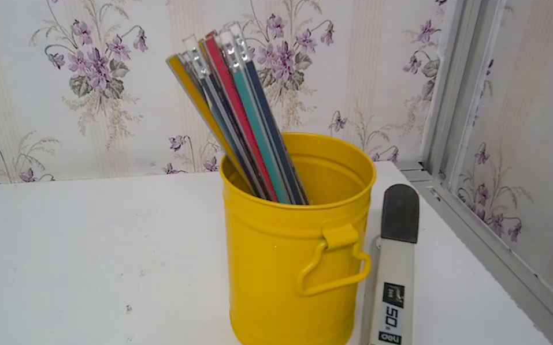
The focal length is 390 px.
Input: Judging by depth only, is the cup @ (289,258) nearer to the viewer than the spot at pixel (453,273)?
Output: yes
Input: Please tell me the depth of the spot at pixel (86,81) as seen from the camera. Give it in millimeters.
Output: about 471 millimeters
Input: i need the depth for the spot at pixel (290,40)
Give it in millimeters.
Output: about 497 millimeters
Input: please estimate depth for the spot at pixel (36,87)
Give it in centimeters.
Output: about 46.4 centimeters
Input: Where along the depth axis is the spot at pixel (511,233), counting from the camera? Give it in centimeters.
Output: about 45.9 centimeters
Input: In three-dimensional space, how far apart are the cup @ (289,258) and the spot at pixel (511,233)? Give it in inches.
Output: about 14.2 inches
